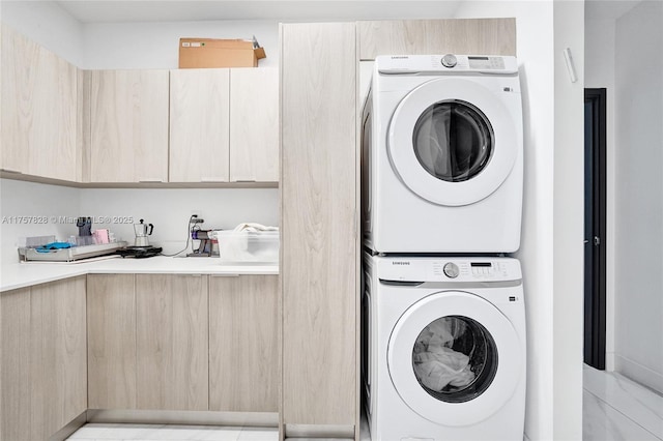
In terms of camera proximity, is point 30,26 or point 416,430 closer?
point 416,430

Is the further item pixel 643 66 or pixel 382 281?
pixel 643 66

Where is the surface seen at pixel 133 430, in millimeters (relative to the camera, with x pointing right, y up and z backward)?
(-1057, -1118, -1925)

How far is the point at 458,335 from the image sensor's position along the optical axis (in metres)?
1.58

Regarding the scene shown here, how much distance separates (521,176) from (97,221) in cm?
279

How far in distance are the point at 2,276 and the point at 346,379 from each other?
162 cm

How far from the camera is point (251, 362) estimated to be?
1907 mm

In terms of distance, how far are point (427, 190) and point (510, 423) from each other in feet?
3.44

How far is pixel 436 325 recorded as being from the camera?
5.14 feet

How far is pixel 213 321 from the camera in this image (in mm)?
1913

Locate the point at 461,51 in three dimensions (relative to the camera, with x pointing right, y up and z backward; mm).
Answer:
(621, 809, -1725)

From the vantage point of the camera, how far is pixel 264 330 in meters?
1.91

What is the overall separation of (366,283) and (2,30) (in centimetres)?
214

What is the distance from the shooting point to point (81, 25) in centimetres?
269

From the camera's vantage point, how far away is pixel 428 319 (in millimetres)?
1508

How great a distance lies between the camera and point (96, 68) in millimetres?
2717

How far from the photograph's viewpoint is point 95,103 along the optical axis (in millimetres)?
2311

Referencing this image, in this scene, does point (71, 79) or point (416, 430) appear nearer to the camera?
point (416, 430)

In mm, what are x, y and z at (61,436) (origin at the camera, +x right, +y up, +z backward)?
(-1352, -1082, -1809)

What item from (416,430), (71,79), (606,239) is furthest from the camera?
(606,239)

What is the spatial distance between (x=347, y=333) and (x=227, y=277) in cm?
70

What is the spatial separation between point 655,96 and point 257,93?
8.37ft

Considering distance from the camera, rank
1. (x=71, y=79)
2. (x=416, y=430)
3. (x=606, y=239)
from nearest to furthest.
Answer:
(x=416, y=430) → (x=71, y=79) → (x=606, y=239)
